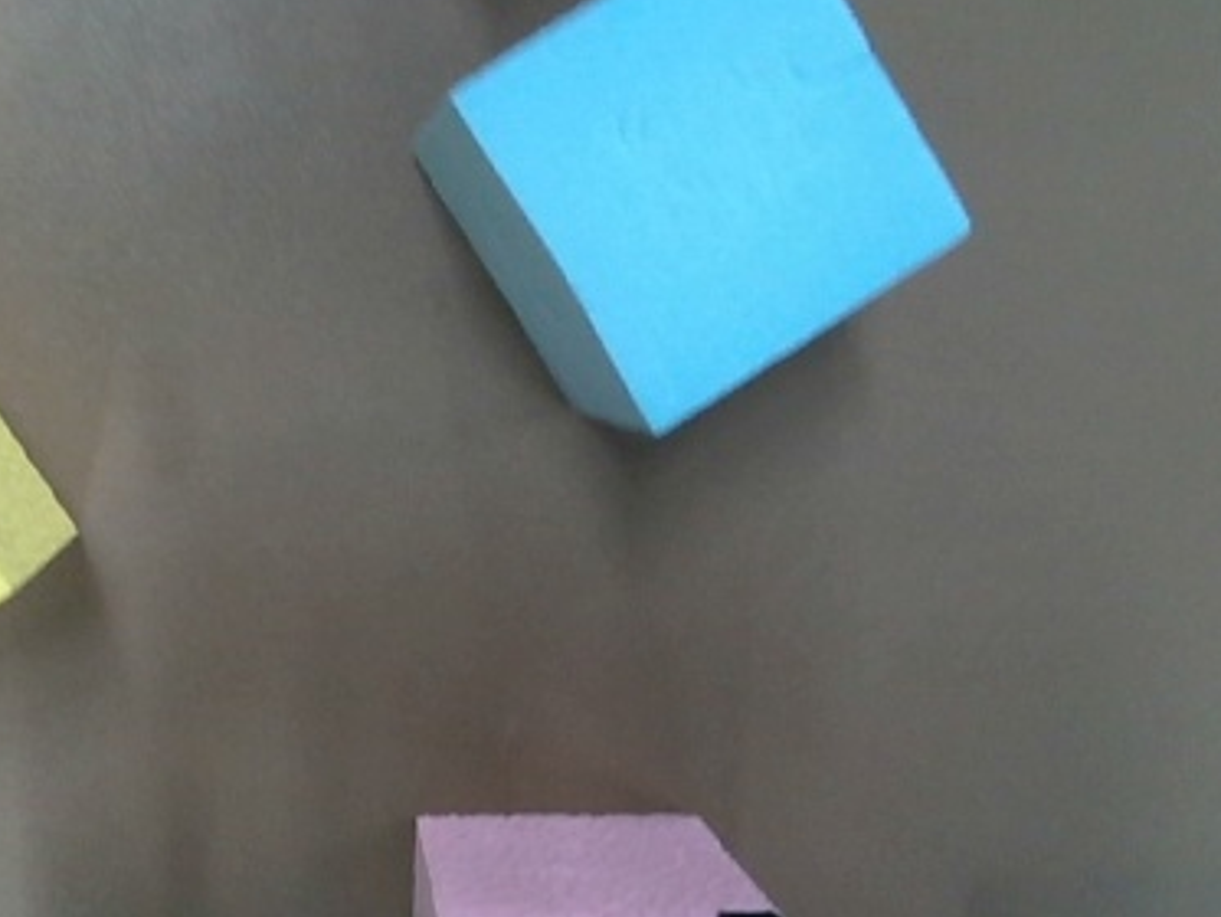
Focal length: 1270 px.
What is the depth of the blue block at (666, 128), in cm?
19.2
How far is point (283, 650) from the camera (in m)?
0.252
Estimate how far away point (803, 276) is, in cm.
19.4
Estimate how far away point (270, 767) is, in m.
0.255
